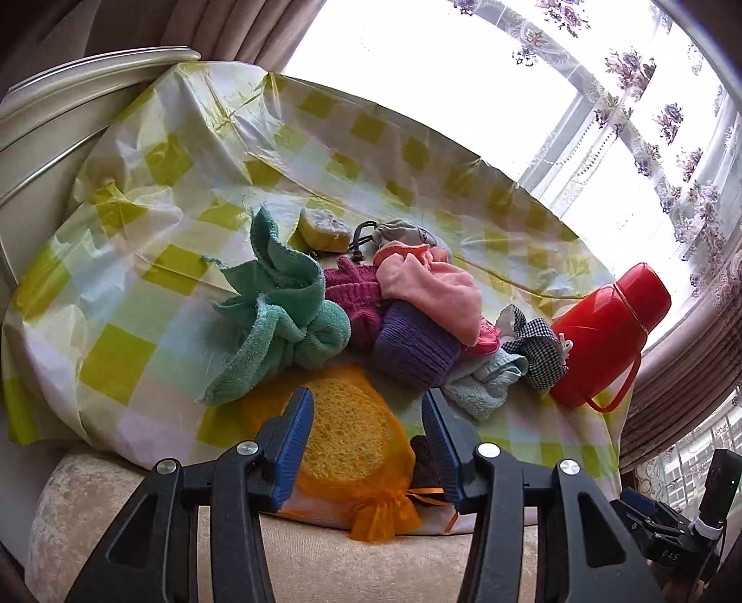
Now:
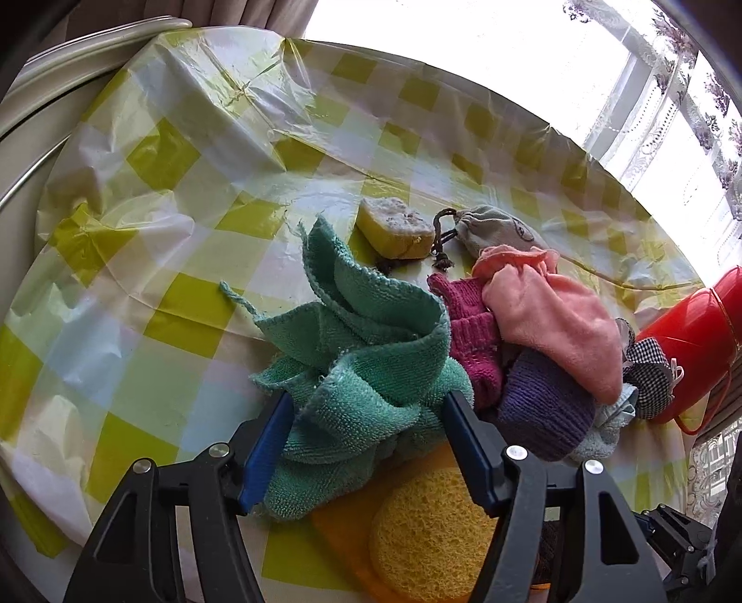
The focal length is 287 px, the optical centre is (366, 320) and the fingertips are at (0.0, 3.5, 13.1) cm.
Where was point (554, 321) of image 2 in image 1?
[418, 282]
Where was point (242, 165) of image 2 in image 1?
[221, 176]
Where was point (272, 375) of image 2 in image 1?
[225, 302]
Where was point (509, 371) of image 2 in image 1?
[385, 316]
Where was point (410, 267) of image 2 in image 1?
[332, 257]
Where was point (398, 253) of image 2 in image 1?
[322, 245]
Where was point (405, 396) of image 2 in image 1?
[297, 322]
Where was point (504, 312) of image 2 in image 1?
[384, 279]
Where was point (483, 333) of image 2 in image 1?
[370, 293]
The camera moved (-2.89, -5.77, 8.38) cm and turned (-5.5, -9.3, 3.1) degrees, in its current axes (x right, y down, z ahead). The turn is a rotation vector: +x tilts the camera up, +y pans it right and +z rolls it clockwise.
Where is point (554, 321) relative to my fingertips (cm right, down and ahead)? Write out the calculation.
In image 1: (418, 282)
Lens distortion: too large to triangulate
Depth by eye ≈ 13.7 cm
Right of the camera ≈ 10.7 cm
Down from the camera ≈ 0.1 cm
Offset = (right, down, depth) - fingertips = (10.7, 0.1, 13.7) - (0.0, 3.5, 13.1) = (10.7, -3.4, 0.6) cm
Is that point where the fingertips would close? no
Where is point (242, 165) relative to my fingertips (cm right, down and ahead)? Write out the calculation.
In image 1: (221, 176)
Lens distortion: too large to triangulate
Depth by eye ≈ 23.4 cm
Right of the camera ≈ -12.2 cm
Down from the camera ≈ -15.3 cm
Offset = (right, down, depth) - fingertips = (-12.2, -15.3, 23.4) - (0.0, 3.5, 13.1) = (-12.2, -18.8, 10.3) cm
Is that point where the fingertips would close? no
